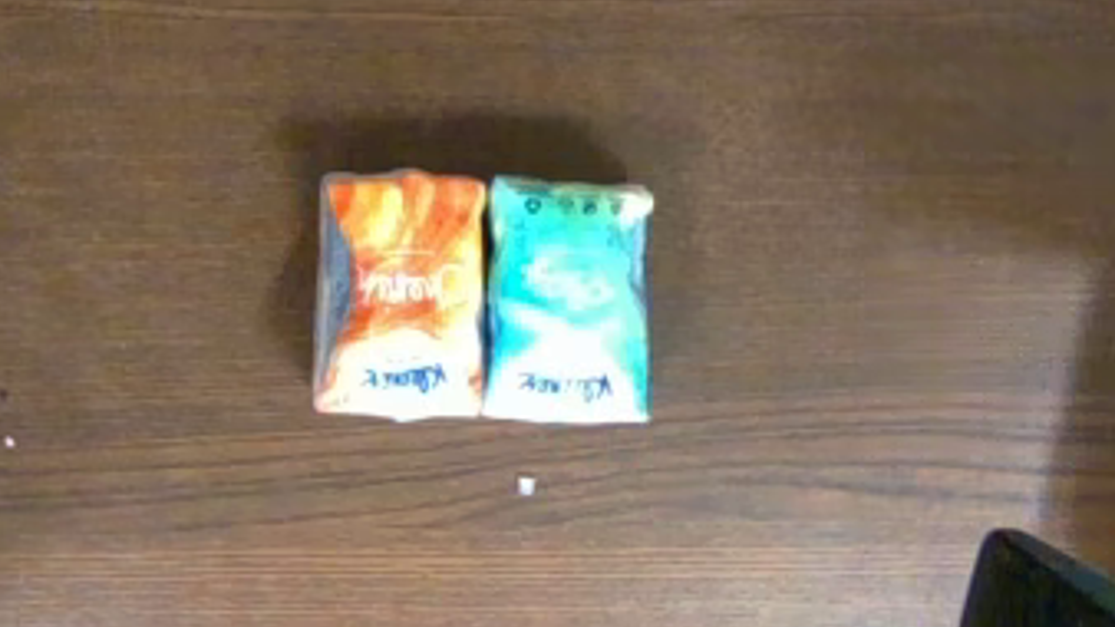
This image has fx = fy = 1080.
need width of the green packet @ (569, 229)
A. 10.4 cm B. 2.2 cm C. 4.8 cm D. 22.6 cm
C

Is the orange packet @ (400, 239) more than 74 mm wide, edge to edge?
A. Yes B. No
B

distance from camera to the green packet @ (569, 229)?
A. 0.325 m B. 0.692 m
A

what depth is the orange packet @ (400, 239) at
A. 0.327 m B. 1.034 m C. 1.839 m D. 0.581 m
A

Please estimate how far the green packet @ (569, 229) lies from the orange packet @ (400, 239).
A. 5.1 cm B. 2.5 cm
A

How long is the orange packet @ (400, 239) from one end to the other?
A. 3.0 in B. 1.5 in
A

